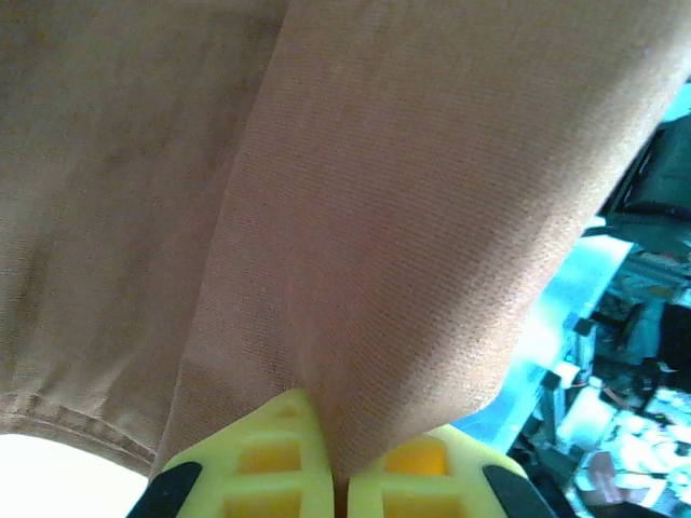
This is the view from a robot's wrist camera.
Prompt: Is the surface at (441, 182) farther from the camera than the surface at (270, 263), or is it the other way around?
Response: The surface at (270, 263)

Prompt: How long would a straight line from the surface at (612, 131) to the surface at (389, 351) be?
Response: Roughly 49 millimeters

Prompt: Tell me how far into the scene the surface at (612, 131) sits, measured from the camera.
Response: Roughly 63 millimeters

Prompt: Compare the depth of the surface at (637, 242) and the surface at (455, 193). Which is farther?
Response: The surface at (637, 242)

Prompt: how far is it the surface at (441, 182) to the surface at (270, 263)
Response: Roughly 55 millimeters

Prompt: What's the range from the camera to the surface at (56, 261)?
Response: Roughly 131 millimeters

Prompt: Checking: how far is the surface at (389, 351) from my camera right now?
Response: Roughly 74 millimeters

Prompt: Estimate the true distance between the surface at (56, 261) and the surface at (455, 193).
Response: Roughly 123 millimeters

